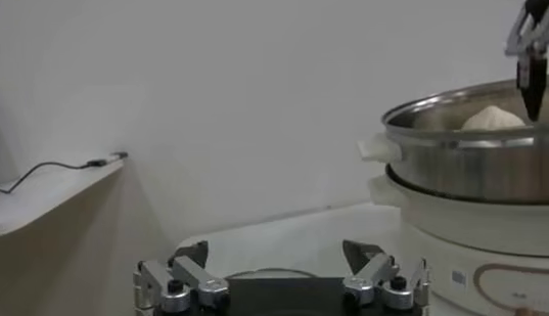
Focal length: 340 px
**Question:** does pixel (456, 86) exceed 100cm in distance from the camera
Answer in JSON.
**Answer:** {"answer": false}

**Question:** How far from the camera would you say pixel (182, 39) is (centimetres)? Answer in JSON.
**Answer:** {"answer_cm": 67.2}

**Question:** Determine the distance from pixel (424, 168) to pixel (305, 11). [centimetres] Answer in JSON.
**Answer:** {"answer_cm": 42.5}

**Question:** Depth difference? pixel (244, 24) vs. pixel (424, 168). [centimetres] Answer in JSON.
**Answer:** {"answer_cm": 29.7}

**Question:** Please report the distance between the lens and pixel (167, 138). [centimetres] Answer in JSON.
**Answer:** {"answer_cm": 71.8}

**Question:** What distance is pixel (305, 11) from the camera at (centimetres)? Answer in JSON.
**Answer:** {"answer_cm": 65.8}

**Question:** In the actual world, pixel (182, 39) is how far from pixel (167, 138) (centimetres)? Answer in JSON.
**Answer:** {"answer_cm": 20.7}

